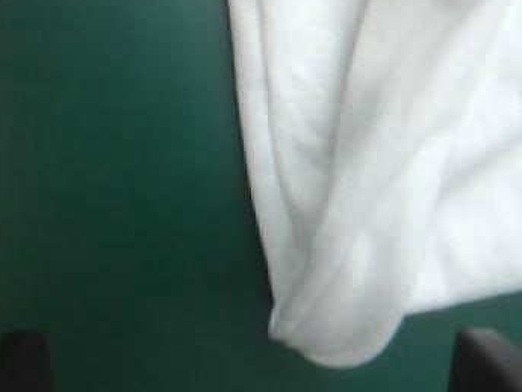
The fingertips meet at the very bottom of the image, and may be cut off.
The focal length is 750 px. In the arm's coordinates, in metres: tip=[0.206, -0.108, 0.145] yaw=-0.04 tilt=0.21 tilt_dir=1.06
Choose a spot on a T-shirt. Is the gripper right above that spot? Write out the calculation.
T-shirt: at (332, 333)
Where the gripper would land: (228, 268)
Error right in the image ≈ 0.021 m
Error up in the image ≈ -0.010 m
Image right, in the arm's axes = (cos(yaw), sin(yaw)) = (cos(-0.04), sin(-0.04)) = (0.999, -0.040)
Image up, in the arm's axes = (-sin(yaw), cos(yaw)) = (0.040, 0.999)
Move = error right × image right + error up × image up = 0.021 × (0.999, -0.040) + (-0.010) × (0.040, 0.999) = (0.021, -0.011) m
Target = tip + move = (0.206, -0.108) + (0.021, -0.011) = (0.227, -0.119) m
Length of the move = √(0.021² + (-0.011)²) = 0.024 m
Lined up (within 0.02 m)? 0.024 ≥ 0.02, so no
